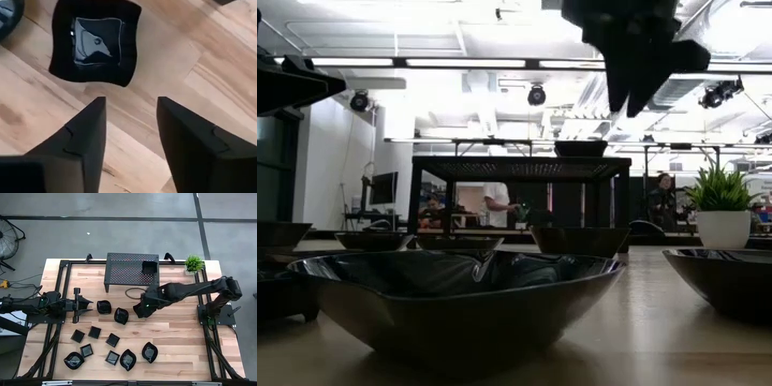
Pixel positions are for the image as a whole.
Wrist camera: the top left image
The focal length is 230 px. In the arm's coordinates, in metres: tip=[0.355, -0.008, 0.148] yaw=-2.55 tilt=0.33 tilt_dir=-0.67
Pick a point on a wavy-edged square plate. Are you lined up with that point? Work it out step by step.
Wavy-edged square plate: at (95, 41)
Going straight down, the gripper lands at: (136, 75)
Error right in the picture ≈ -0.046 m
Error up in the picture ≈ 0.038 m
Picture right, in the arm's axes = (cos(yaw), sin(yaw)) = (cos(-2.55), sin(-2.55)) = (-0.830, -0.558)
Picture up, in the arm's axes = (-sin(yaw), cos(yaw)) = (0.558, -0.830)
Move = error right × picture right + error up × picture up = -0.046 × (-0.830, -0.558) + 0.038 × (0.558, -0.830) = (0.059, -0.006) m
Target = tip + move = (0.355, -0.008) + (0.059, -0.006) = (0.414, -0.014) m
Distance to move = √(0.059² + (-0.006)²) = 0.059 m
Lined up (within 0.02 m)? 0.059 ≥ 0.02, so no
